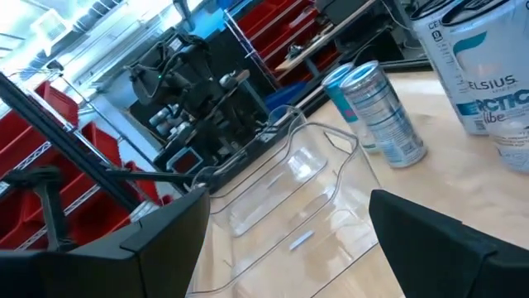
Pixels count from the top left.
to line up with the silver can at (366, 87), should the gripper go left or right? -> right
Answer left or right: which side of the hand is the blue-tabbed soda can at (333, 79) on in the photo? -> right
